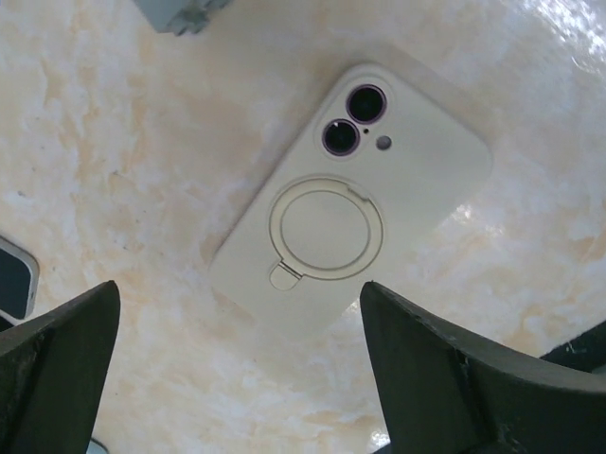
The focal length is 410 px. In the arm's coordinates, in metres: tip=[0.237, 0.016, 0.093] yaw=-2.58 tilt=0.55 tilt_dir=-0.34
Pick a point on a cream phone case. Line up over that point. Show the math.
Cream phone case: pixel (344, 208)
Going straight down, the gripper lands at: (291, 214)
Gap right in the picture ~ 0.026 m
Gap up in the picture ~ 0.006 m
Picture right, in the arm's axes = (cos(yaw), sin(yaw)) = (cos(-2.58), sin(-2.58)) = (-0.846, -0.533)
Picture up, in the arm's axes = (-sin(yaw), cos(yaw)) = (0.533, -0.846)
Move = gap right * picture right + gap up * picture up = 0.026 * (-0.846, -0.533) + 0.006 * (0.533, -0.846) = (-0.019, -0.019) m
Goal = tip + move = (0.237, 0.016) + (-0.019, -0.019) = (0.218, -0.003) m
Length of the move = sqrt((-0.019)**2 + (-0.019)**2) = 0.027 m
Lined up already (within 0.02 m)? 0.027 >= 0.02, so no
